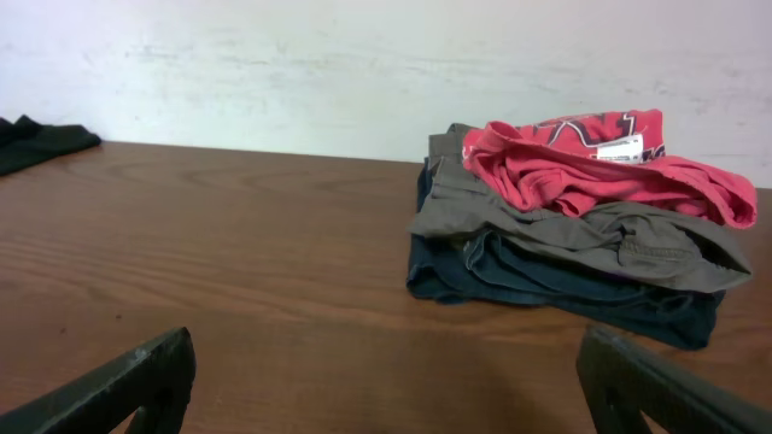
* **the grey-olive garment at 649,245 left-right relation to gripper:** Right.
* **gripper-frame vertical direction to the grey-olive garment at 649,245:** Down.
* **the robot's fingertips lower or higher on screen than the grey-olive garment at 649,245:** Lower.
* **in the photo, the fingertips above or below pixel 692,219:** Below.
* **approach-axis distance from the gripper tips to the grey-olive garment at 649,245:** 18 cm.
